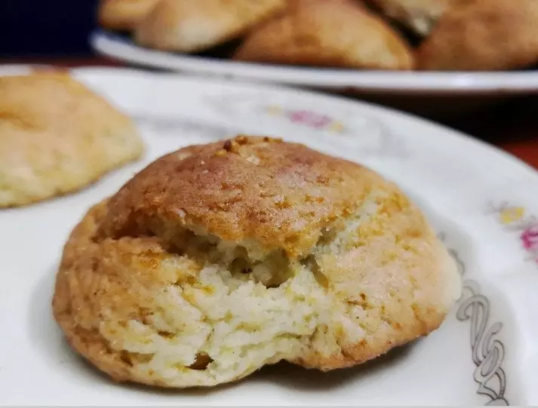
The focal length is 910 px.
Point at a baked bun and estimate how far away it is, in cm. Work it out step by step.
Pixel: (249, 268)
Opposite edges: (56, 283), (445, 250)
Size in pixels = √((445 - 56)² + (283 - 250)²) = 390 px
Actual size ≈ 6.7 cm
Depth = focal length · actual size / size in pixels = 910 · 6.7 / 390 = 15.6 cm
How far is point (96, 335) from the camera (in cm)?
15.4
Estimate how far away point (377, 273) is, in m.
0.157
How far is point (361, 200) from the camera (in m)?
0.165
